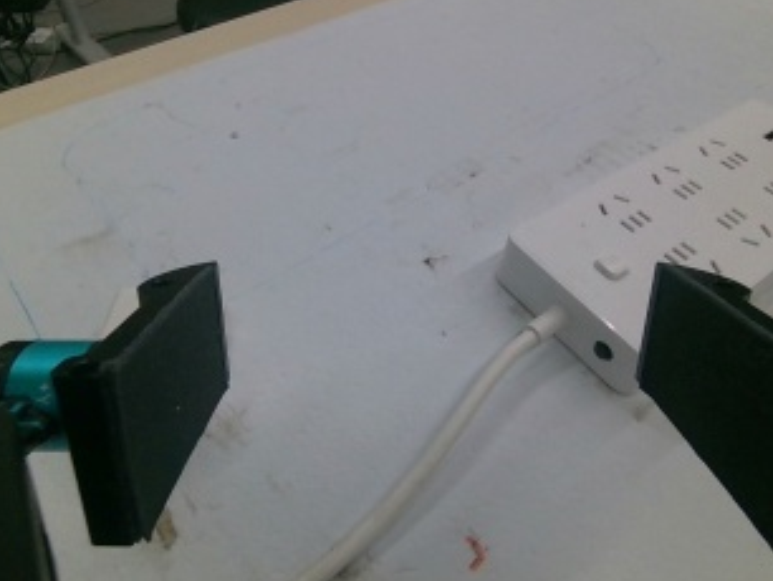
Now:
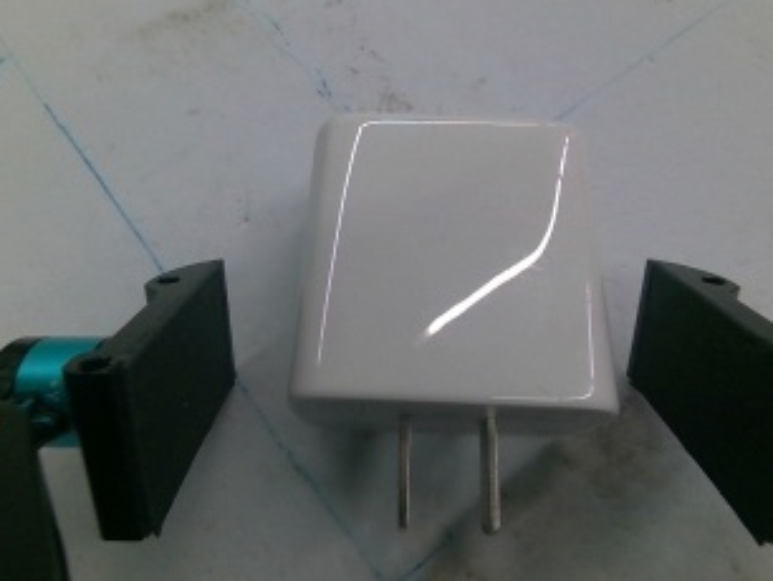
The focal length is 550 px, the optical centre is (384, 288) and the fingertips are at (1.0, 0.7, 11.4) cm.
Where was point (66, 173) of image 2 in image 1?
[14, 314]
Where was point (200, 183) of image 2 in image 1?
[76, 319]
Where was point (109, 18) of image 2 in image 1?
[51, 240]
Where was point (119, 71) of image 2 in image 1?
[50, 266]
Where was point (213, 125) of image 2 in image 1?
[89, 292]
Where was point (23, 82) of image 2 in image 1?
[2, 271]
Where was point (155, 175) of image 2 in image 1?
[55, 316]
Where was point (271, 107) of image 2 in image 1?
[118, 284]
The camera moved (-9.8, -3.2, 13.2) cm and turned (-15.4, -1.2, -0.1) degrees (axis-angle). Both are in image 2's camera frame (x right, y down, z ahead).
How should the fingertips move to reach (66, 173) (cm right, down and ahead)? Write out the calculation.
Same point in image 1: (14, 314)
Lens distortion: too large to triangulate
Depth by eye ≈ 12.0 cm
Right of the camera = (x - centre x) · depth / focal length = (66 - 384) · 12.0 / 550 = -6.9 cm
Down from the camera = (y - centre y) · depth / focal length = (173 - 288) · 12.0 / 550 = -2.5 cm
Offset = (right, down, depth) - fingertips = (-6.9, -2.5, 12.0) - (1.0, 0.7, 11.4) = (-7.9, -3.2, 0.6) cm
If I closed now, would that point be between the fingertips? no
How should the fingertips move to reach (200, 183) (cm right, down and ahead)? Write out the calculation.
Same point in image 1: (76, 319)
Lens distortion: small
Without the rotation = (76, 319) rotated by (15.4, 1.2, 0.1) degrees = (85, 169)
Shift in x = 85 - 200 = -115 px
Pixels from centre = 85 - 384 = -299 px
Depth = (focal length · move right - pixels from centre · move ahead) / shift = (550 · (-9.8) - (-299) · 13.2) / (-115) = (-5390 - (-3946.8)) / (-115) = -1443.2 / (-115) = 12.5 cm
Right of the camera = (x - centre x) · depth / focal length = (200 - 384) · 12.5 / 550 = -4.2 cm
Down from the camera = (y - centre y) · depth / focal length = (183 - 288) · 12.5 / 550 = -2.4 cm
Offset = (right, down, depth) - fingertips = (-4.2, -2.4, 12.5) - (1.0, 0.7, 11.4) = (-5.2, -3.1, 1.1) cm
If I closed now, would that point be between the fingertips? no
